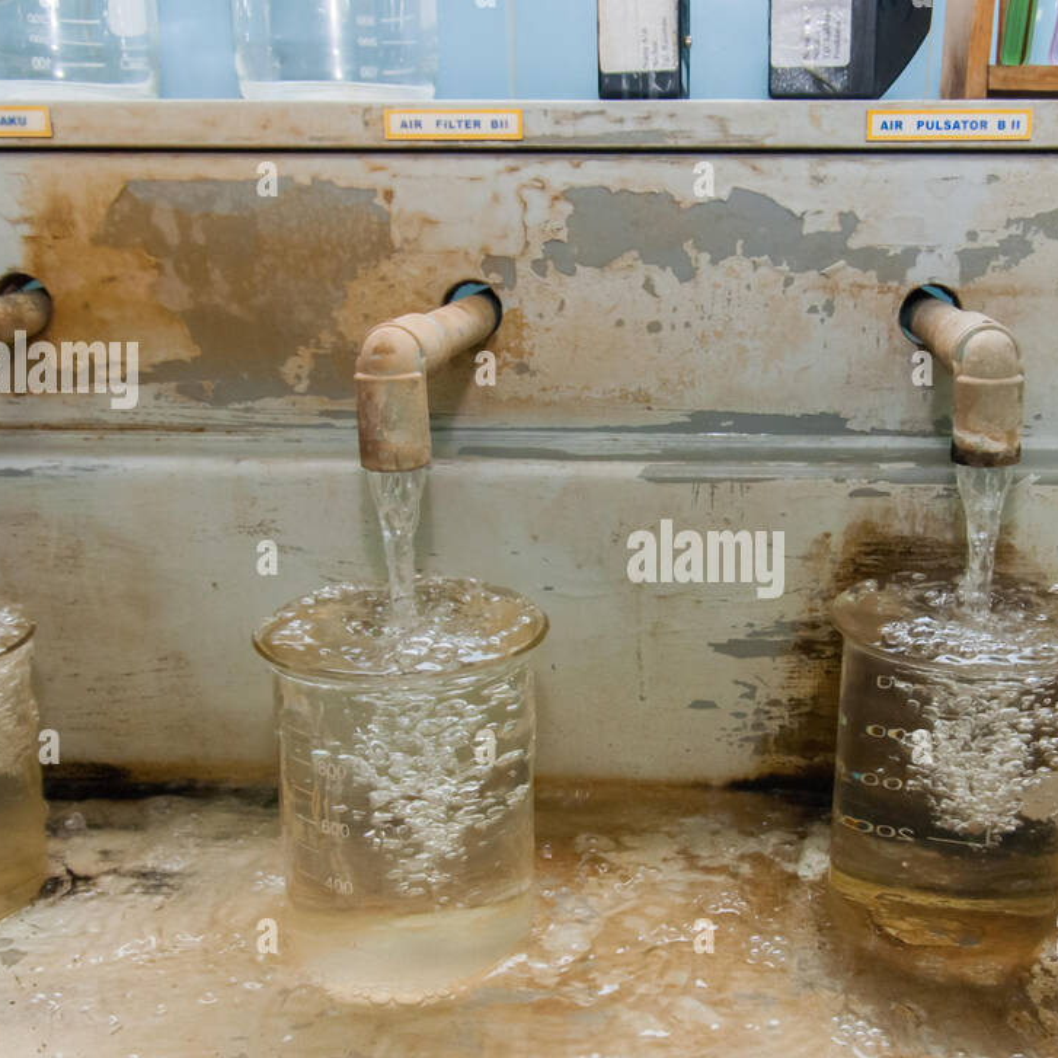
Please estimate the real-world length of the glass beaker @ column 405, row 783, taking its longest visible dimension.
Answer: Approximately 174 mm
how wide would u say the glass beaker @ column 405, row 783 is
Answer: Approximately 102 mm
